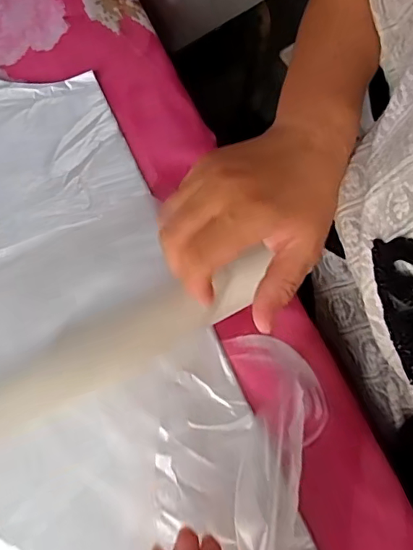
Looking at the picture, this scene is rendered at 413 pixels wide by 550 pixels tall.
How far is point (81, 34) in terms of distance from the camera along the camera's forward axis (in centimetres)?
40.5

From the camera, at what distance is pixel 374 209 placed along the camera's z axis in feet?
0.97

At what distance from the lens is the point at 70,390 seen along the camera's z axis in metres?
0.33

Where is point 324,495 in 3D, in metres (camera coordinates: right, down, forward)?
(0.074, 0.135, 0.363)

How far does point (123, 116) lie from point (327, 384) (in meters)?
0.26

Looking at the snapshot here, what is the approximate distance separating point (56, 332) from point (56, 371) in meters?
0.03

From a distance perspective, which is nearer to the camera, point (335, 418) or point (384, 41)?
point (384, 41)

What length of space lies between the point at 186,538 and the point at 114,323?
0.12 metres

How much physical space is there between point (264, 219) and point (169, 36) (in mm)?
447

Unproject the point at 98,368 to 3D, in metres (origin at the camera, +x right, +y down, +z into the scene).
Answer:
(-0.074, 0.057, 0.338)

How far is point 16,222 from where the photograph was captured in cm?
36.3

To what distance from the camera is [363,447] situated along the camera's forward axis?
1.220ft

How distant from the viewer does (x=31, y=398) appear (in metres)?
0.33

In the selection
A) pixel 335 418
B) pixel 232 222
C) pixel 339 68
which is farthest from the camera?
pixel 335 418

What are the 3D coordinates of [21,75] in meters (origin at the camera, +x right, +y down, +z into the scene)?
(-0.167, -0.178, 0.388)

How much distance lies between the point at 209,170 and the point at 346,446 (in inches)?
8.65

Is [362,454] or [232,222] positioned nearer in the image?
[232,222]

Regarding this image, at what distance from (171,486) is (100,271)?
0.14m

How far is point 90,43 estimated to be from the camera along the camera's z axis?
404mm

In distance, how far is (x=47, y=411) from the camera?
13.00 inches

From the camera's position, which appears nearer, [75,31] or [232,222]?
[232,222]

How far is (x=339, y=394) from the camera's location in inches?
14.66

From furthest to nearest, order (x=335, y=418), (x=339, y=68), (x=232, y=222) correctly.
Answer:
(x=335, y=418) → (x=339, y=68) → (x=232, y=222)
